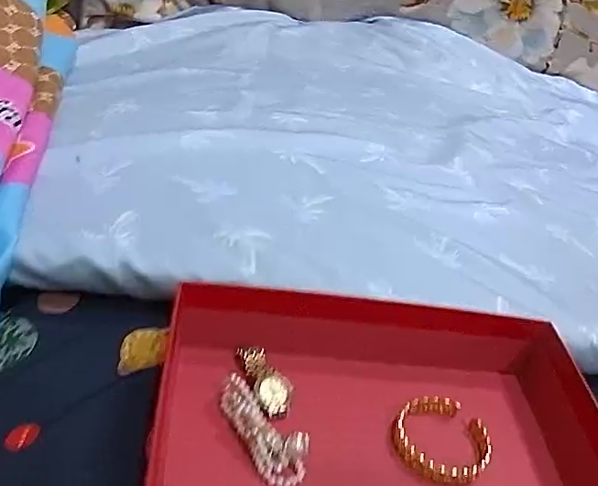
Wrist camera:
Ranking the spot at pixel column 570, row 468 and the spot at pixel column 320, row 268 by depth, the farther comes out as the spot at pixel column 320, row 268.
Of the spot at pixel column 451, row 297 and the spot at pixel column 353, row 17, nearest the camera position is the spot at pixel column 451, row 297.
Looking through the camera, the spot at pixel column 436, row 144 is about 62.7 centimeters away.
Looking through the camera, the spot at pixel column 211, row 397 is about 29.8 centimeters away.
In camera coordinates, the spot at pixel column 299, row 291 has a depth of 31.9 centimeters.
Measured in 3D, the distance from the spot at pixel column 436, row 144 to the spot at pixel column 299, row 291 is 37.4 centimeters.
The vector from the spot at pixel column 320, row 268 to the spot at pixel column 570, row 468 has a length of 20.0 centimeters.
